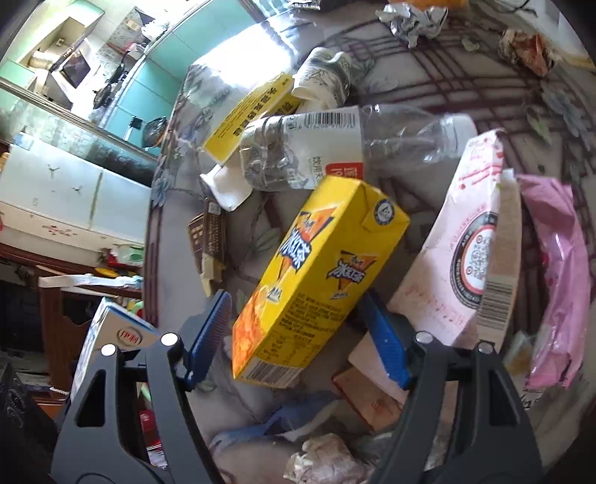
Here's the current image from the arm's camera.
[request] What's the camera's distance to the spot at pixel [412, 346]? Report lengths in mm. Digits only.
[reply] 69
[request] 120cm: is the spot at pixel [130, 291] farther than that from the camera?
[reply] no
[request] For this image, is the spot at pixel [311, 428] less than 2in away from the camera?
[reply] no
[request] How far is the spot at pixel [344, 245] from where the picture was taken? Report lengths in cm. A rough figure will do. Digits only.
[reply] 10
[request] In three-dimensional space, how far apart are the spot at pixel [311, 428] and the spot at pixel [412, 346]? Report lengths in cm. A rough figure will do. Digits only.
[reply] 16
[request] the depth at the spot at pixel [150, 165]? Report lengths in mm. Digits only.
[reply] 1535
